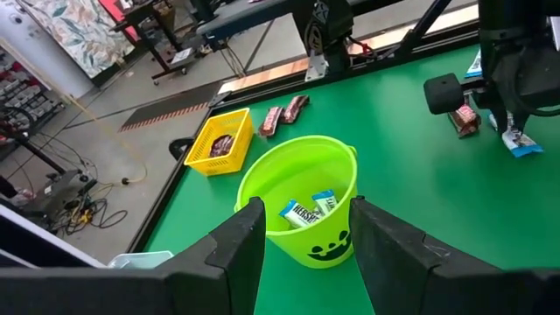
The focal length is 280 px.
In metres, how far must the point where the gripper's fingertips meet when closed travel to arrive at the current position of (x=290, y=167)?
0.294

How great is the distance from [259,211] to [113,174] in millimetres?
3202

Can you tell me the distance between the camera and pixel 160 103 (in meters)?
3.684

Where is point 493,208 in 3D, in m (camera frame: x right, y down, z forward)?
(0.249, 0.057, 0.330)

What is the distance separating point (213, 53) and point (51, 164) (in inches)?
99.62

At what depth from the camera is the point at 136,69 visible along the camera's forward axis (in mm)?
5425

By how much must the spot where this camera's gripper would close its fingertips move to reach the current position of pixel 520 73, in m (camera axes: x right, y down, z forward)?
(0.233, -0.108, 0.178)

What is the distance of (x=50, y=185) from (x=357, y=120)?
3535 mm

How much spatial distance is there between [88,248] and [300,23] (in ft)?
7.272

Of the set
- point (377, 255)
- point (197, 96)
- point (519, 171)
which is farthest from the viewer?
point (197, 96)

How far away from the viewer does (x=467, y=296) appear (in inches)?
1.85

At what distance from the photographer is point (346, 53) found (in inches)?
25.39

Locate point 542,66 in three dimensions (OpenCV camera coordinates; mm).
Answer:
(257, -93, 277)

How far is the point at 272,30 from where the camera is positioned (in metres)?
3.840

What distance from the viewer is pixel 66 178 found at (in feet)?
9.669

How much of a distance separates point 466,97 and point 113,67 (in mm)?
6549

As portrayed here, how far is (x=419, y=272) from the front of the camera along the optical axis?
6.1 centimetres

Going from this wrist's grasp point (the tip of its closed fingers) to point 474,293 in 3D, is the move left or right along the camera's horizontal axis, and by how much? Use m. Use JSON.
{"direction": "right", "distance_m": 0.021}

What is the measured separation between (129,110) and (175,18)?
6.647ft

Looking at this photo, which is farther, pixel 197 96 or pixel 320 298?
pixel 197 96

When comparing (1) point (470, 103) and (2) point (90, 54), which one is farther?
(2) point (90, 54)

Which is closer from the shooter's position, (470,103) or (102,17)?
(470,103)

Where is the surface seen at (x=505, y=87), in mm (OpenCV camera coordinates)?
(238, -78, 299)

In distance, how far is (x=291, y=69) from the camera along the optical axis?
0.792 metres

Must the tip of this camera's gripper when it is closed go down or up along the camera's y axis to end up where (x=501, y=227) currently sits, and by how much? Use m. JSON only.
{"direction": "down", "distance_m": 0.056}

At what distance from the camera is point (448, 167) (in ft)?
1.286

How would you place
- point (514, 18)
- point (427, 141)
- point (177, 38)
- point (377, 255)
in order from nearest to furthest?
point (377, 255)
point (514, 18)
point (427, 141)
point (177, 38)
